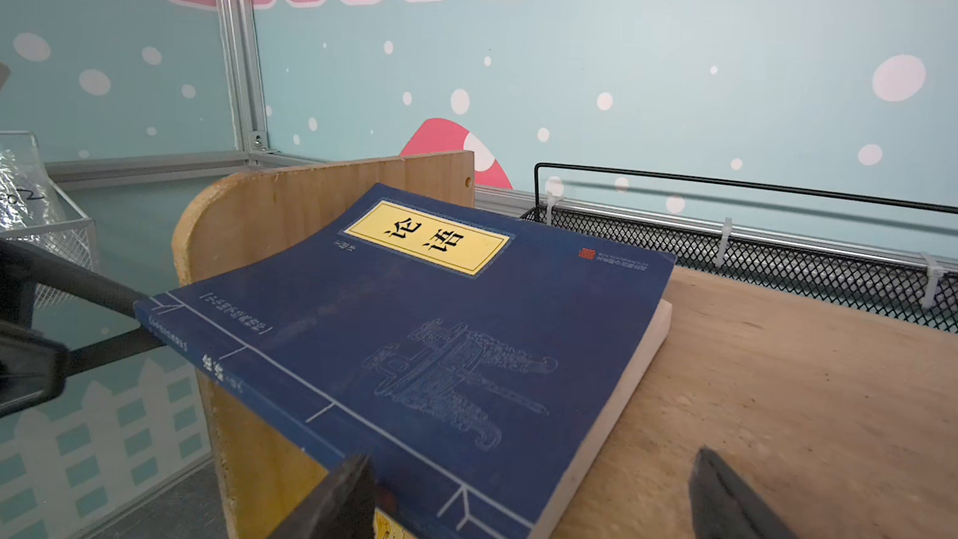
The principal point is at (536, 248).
Question: Find the navy book in the camera frame (x right, y down, z forward) and report its coordinates in centimetres.
Answer: (-3.0, 3.3, 15.2)

